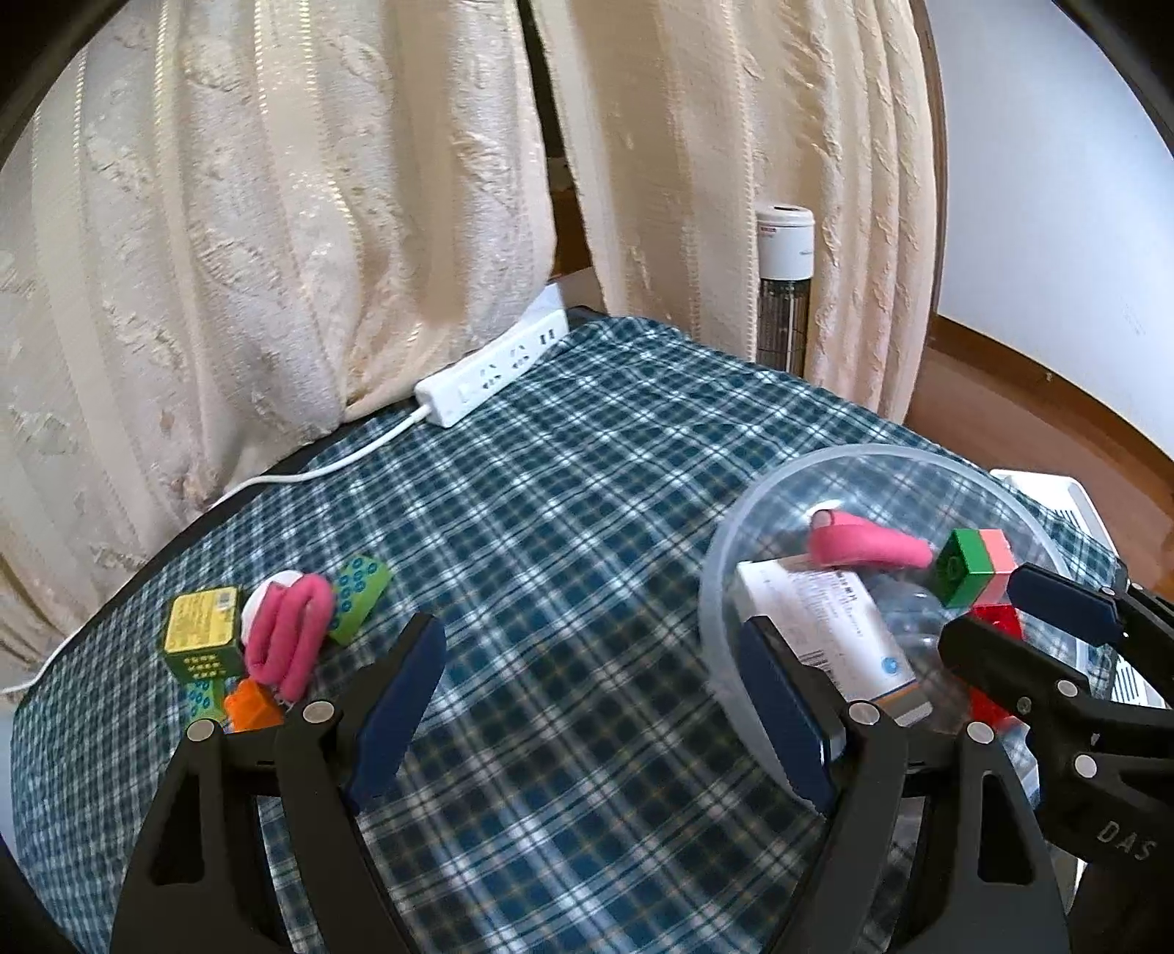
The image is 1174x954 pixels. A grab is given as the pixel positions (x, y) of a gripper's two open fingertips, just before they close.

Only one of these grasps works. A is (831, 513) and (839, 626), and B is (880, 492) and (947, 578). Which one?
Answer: A

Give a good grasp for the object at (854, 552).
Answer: [[784, 519], [845, 623]]

